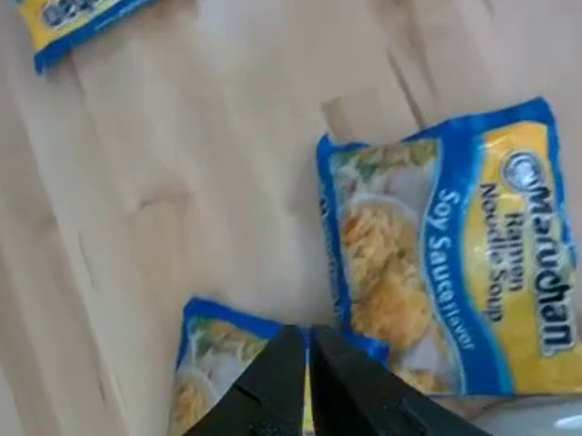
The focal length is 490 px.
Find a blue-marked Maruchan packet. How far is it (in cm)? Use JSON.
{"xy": [445, 215], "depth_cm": 22.9}
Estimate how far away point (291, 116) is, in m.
0.275
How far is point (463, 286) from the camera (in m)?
0.227
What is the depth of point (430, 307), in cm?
22.9
